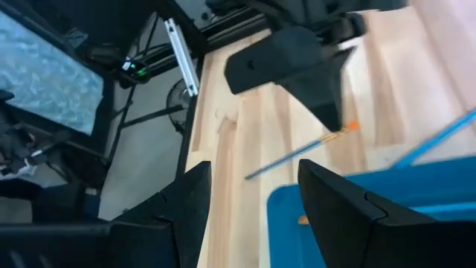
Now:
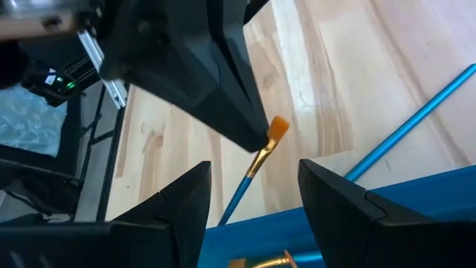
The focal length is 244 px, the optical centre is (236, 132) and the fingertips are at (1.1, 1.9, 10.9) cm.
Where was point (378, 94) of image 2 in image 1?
[427, 104]
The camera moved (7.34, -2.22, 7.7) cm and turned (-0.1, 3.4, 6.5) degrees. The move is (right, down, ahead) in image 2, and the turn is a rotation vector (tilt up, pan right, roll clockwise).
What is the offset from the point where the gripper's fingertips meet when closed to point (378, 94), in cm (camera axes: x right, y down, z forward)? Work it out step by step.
Match in image 1: (427, 104)
Lens distortion: small, but the shift is too small to rely on once the turn is undone
Depth by eye ≈ 20.4 cm
Right of the camera = (x − centre x) × depth / focal length = (378 − 236) × 20.4 / 244 = 11.9 cm
Down from the camera = (y − centre y) × depth / focal length = (94 − 132) × 20.4 / 244 = -3.2 cm
Offset = (right, down, depth) − fingertips = (11.9, -3.2, 20.4) − (1.1, 1.9, 10.9) = (10.8, -5.1, 9.5) cm
Would the fingertips close on that exact spot? no
